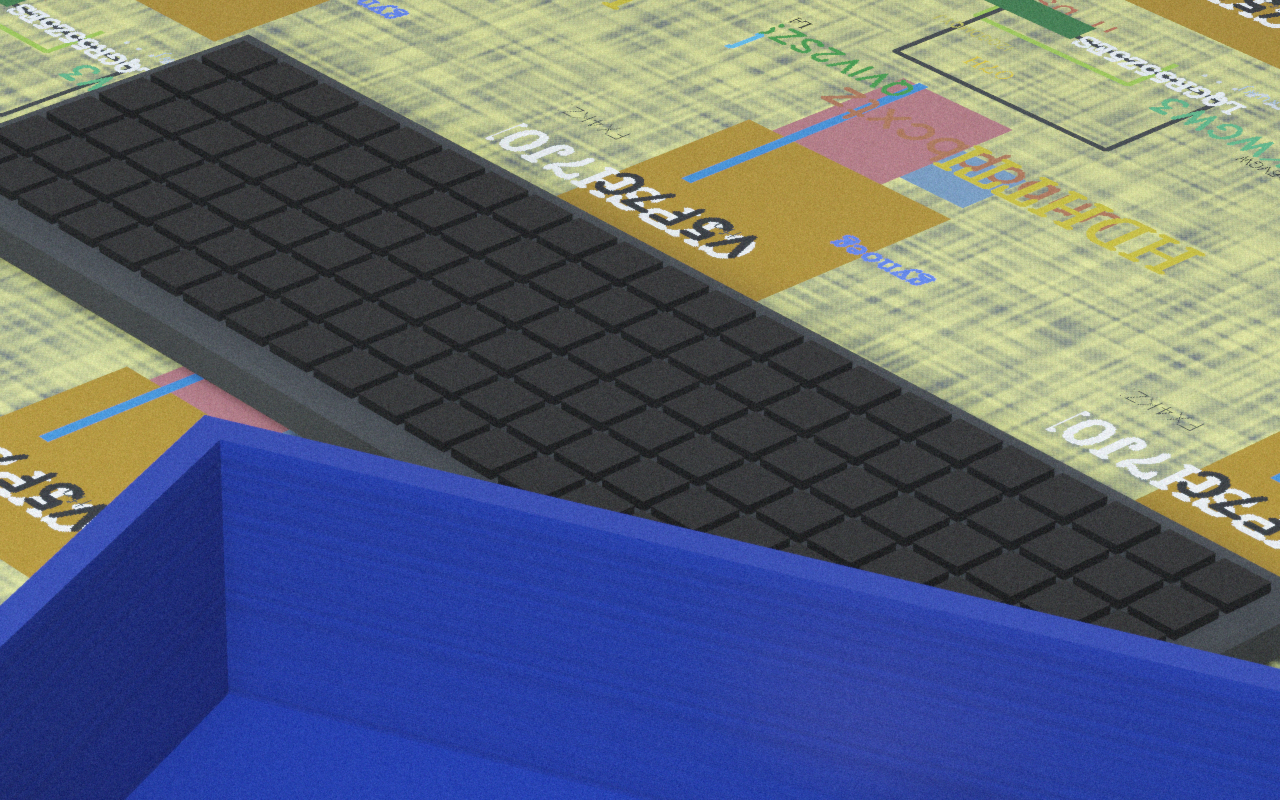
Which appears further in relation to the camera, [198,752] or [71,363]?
[71,363]

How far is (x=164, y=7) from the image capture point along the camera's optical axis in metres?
1.73

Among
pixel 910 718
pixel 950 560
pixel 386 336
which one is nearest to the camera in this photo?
pixel 910 718

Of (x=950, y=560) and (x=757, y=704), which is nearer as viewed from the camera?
(x=757, y=704)

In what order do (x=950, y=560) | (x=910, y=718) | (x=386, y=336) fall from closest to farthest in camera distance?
(x=910, y=718), (x=950, y=560), (x=386, y=336)

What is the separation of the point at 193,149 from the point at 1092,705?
0.43 meters

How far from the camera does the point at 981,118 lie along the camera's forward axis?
5.482 feet

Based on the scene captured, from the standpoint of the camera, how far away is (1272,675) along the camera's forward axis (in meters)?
1.26

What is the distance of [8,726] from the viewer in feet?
4.18

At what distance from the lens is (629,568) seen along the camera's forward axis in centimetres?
131.2

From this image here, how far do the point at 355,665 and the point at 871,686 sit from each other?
0.14m

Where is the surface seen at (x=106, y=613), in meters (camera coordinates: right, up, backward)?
(-0.124, -0.050, -1.310)

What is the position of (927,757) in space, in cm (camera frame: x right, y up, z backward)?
(6.7, -8.3, -130.1)

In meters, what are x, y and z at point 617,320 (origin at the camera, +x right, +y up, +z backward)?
(-0.006, 0.022, -1.523)

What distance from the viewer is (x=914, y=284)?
1.58 m

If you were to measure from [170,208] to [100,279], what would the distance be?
0.04 metres

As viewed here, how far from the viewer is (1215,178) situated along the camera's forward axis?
5.373 feet

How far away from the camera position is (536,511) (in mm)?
1318

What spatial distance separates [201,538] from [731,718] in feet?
0.45

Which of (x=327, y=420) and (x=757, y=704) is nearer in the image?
(x=757, y=704)

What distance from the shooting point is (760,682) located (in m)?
1.31

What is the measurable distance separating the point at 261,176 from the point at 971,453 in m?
0.25

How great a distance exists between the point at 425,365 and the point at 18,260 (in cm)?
14.1
